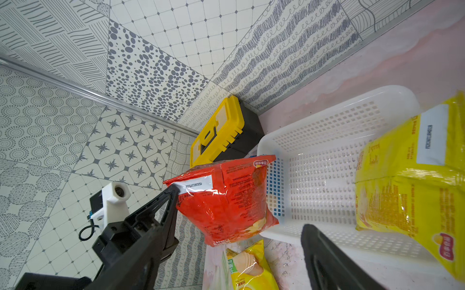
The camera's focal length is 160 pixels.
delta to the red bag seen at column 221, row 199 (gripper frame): Left 14 millimeters, down 86 millimeters, forward 111 millimeters.
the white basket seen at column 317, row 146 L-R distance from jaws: Right 242 millimeters.
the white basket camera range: 457 millimeters.
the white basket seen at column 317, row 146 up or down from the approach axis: Down.
